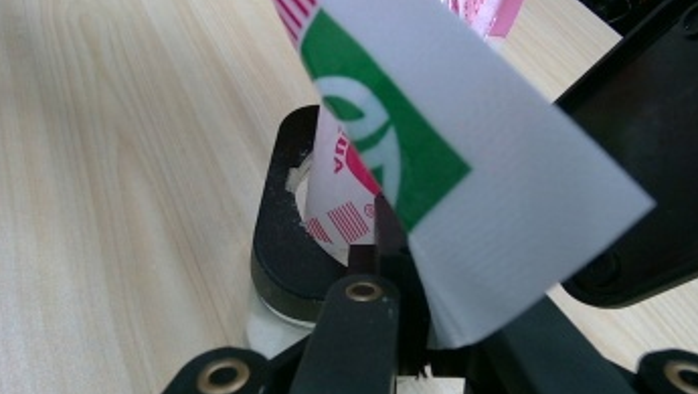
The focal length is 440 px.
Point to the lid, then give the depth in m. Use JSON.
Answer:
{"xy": [692, 134], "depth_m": 0.101}

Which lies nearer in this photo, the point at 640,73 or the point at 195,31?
the point at 640,73

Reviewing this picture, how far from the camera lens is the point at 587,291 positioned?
0.115m

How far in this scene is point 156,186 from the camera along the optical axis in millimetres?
214

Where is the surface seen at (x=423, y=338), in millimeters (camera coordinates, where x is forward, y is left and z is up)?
(81, -14, -26)

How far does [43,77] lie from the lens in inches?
9.30

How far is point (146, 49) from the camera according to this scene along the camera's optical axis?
26.9 cm

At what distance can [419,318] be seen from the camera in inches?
3.18

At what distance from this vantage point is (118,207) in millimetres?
203

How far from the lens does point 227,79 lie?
0.272m

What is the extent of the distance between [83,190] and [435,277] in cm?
18.9

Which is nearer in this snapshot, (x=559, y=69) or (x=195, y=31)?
(x=195, y=31)

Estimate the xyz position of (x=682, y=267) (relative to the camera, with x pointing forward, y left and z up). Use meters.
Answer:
(0.094, -0.075, -0.016)

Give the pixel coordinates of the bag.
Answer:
[452,142]

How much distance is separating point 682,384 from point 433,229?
39 mm

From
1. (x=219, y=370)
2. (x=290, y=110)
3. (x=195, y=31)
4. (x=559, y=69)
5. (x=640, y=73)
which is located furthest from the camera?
(x=559, y=69)

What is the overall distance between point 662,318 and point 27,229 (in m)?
0.324

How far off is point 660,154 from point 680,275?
32 millimetres

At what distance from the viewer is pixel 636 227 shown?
0.109 meters
